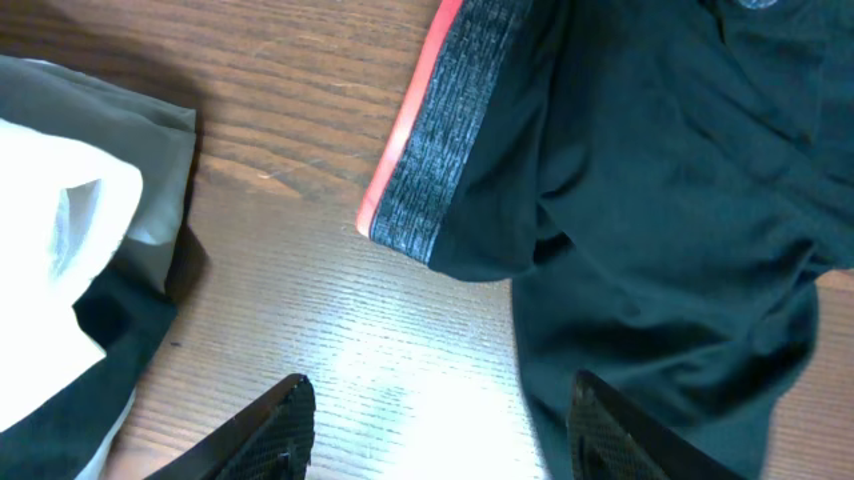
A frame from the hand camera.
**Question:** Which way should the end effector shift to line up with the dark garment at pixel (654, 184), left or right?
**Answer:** Right.

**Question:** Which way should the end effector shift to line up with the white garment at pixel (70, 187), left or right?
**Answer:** Left.

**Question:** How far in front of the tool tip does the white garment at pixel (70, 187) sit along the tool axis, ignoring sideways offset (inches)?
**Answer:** Approx. 3.9 inches.

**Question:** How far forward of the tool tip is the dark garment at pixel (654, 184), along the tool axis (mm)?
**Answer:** Approx. 157 millimeters.

